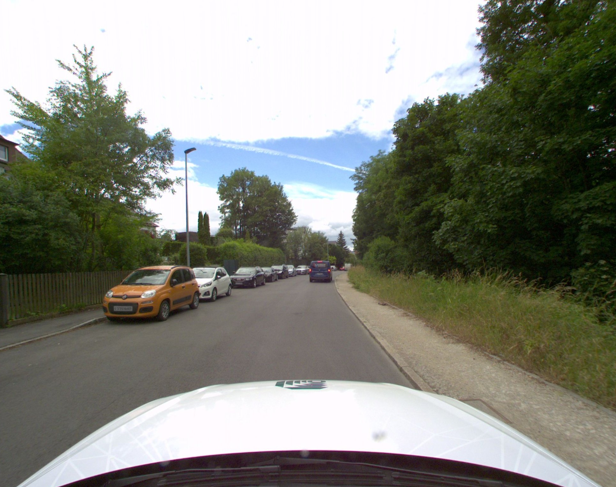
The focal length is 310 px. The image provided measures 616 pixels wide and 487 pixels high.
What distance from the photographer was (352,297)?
1372 centimetres

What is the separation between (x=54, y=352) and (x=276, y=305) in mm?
7000

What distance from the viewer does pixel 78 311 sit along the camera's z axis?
9442mm

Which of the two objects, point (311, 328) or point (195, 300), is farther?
point (195, 300)

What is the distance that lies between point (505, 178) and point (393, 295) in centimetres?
463

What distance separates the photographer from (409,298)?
879 cm

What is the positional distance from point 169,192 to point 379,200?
2017 centimetres

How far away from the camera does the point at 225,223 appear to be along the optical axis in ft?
162

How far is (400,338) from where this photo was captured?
5.83m

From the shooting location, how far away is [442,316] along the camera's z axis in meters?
6.60

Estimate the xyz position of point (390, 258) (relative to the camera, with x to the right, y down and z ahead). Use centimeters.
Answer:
(577, 108, 2202)

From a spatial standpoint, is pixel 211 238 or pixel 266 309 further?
pixel 211 238

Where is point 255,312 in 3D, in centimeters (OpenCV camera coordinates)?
(-170, 220, 967)

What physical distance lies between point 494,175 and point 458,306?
5.32m

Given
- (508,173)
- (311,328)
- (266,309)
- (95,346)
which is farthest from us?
(266,309)

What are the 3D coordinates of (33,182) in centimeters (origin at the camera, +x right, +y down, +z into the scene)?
(-862, -186, 949)

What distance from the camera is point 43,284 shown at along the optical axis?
8.33 meters

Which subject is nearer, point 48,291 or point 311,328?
point 311,328

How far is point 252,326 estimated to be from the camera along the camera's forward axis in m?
7.47

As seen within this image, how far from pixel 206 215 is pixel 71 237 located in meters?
23.8

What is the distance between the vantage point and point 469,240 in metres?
12.9

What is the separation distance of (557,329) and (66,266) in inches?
516

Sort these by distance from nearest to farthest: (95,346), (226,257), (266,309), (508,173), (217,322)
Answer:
(95,346) < (217,322) < (508,173) < (266,309) < (226,257)
